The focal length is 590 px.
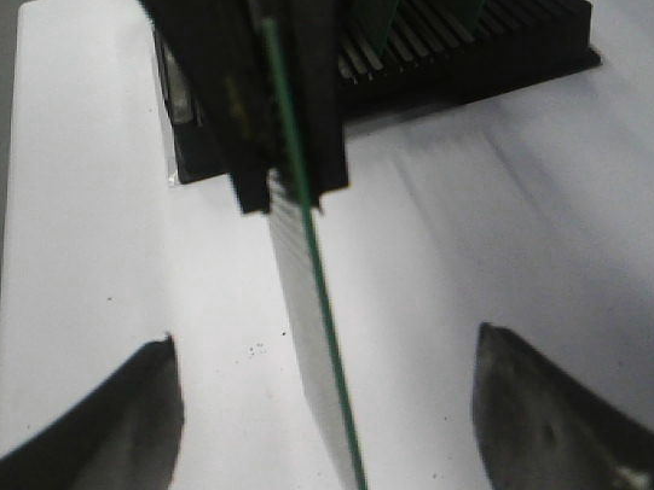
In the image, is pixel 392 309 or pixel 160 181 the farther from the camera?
pixel 160 181

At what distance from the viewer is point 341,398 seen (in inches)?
4.81

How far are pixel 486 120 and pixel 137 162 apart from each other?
21.5 cm

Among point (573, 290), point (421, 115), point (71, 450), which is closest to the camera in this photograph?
point (71, 450)

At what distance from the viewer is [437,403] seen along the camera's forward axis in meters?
0.263

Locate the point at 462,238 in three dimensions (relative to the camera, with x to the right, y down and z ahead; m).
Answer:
(0.070, -0.004, 0.310)

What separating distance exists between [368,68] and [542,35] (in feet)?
0.345

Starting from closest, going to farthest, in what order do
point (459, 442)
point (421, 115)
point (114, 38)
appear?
point (459, 442) → point (421, 115) → point (114, 38)

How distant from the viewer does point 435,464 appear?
249mm

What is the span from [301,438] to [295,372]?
0.030m

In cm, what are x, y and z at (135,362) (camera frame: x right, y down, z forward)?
(-3.2, 2.0, 10.2)

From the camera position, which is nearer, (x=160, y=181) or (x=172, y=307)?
(x=172, y=307)

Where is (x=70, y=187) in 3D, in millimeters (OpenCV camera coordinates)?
(-155, -35, 357)

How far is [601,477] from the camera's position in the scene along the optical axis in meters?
0.070

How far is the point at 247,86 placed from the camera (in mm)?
91

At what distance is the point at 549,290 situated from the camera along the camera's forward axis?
28.9cm

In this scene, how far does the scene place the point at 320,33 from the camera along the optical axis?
8.7 centimetres

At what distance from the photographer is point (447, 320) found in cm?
28.5

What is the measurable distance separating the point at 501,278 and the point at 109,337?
19.5 cm

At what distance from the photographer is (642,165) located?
0.326m

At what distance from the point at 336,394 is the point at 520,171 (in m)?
0.243

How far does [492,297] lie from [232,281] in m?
0.129

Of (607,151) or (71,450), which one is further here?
(607,151)
